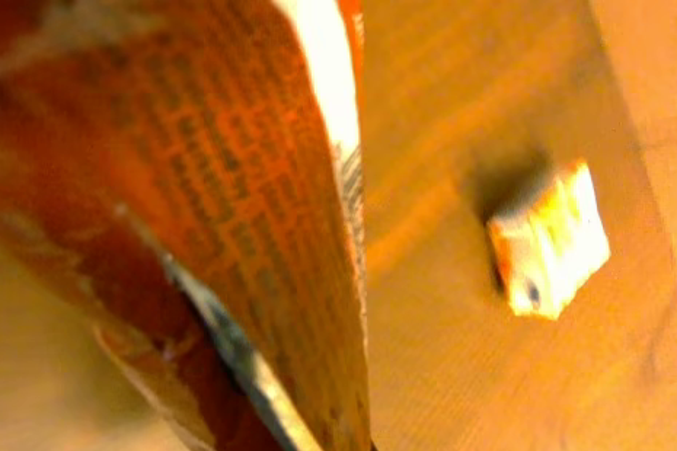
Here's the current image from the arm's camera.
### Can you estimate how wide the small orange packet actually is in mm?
64 mm

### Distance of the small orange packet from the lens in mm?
237 mm

